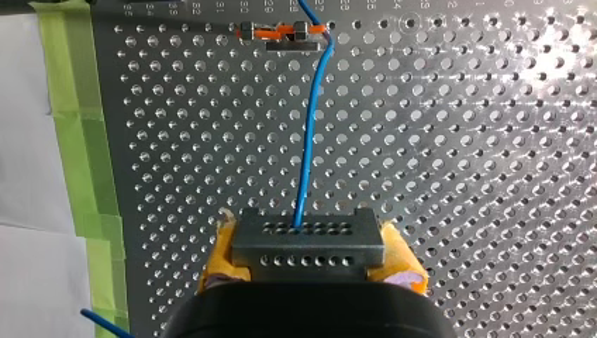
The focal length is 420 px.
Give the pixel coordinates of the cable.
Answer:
[310,141]

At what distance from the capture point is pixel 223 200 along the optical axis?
0.391 metres

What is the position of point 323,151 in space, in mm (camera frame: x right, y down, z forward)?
(20, -25, 364)

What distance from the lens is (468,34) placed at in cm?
32.2

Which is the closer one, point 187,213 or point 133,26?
point 133,26

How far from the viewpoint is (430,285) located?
386mm

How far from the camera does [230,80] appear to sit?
358 mm

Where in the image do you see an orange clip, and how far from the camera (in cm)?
(282, 33), 18.8 cm

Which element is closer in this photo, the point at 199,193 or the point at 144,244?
the point at 199,193

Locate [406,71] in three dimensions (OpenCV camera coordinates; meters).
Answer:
(0.084, -0.087, 0.336)

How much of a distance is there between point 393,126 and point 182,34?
0.191 metres

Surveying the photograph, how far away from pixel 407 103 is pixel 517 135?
0.294ft

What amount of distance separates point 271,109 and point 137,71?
121 millimetres

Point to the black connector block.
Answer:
[307, 235]

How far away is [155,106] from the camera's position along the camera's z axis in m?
0.374

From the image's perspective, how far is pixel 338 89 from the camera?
348mm

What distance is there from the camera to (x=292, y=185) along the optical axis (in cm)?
37.9

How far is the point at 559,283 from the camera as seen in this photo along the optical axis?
14.49 inches

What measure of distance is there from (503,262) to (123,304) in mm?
372
